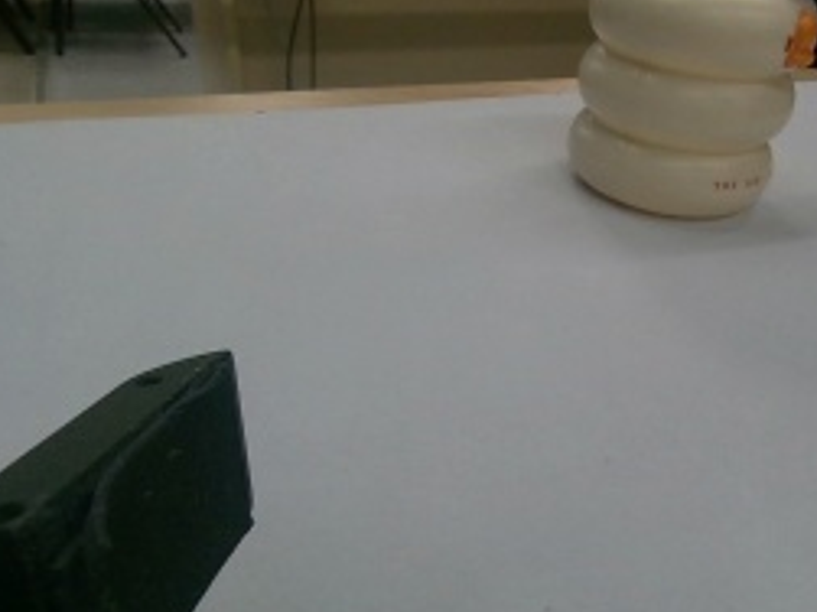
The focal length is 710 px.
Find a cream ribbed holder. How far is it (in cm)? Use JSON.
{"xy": [688, 89], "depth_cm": 30.3}
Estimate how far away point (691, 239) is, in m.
0.325
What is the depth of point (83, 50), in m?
2.770
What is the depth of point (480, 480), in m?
0.191
